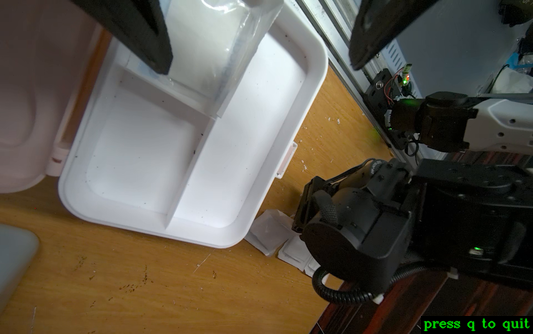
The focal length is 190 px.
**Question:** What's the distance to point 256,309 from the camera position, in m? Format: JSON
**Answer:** {"value_m": 0.44}

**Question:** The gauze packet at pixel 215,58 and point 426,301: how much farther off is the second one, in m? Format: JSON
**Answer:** {"value_m": 0.31}

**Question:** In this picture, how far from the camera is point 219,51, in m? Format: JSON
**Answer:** {"value_m": 0.16}

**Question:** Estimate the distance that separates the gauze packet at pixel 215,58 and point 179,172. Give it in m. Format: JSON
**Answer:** {"value_m": 0.10}

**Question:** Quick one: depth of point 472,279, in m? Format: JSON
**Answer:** {"value_m": 0.44}

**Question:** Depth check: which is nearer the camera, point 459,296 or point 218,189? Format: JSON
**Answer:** {"value": "point 218,189"}

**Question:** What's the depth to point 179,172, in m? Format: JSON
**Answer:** {"value_m": 0.18}

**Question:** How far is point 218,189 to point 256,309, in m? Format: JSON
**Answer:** {"value_m": 0.38}

